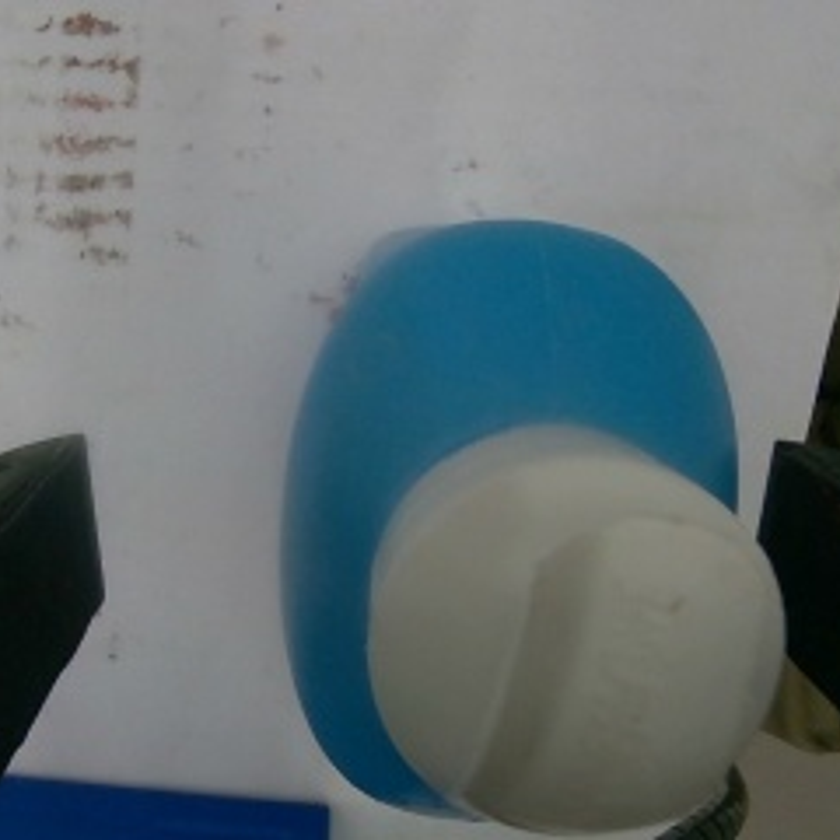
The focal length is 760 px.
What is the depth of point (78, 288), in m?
0.235
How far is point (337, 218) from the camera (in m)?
0.230
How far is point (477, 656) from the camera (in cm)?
5.6
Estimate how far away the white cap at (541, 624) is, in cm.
5.5
